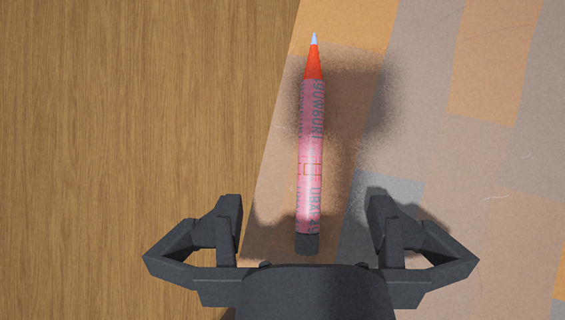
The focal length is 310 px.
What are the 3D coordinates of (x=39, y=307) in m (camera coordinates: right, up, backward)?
(-0.806, -0.487, -1.037)

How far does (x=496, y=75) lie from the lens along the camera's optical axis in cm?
17.1

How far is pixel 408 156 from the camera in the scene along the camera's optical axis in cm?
17.6

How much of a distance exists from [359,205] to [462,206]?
0.182 ft

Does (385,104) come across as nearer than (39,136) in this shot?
Yes

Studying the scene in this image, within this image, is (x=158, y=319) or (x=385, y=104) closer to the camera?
(x=385, y=104)

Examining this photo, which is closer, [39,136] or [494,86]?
[494,86]

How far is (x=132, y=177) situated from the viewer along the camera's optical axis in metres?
1.006

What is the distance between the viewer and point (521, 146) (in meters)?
0.168

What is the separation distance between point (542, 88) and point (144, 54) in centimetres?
107.4

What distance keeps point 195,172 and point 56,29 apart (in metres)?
0.695

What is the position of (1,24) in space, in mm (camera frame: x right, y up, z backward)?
(-982, 474, -1093)

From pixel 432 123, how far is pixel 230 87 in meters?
0.856

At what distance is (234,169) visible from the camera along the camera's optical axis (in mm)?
959

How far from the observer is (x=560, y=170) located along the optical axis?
0.165 m

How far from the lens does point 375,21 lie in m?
0.181

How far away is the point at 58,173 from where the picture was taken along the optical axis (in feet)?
3.421
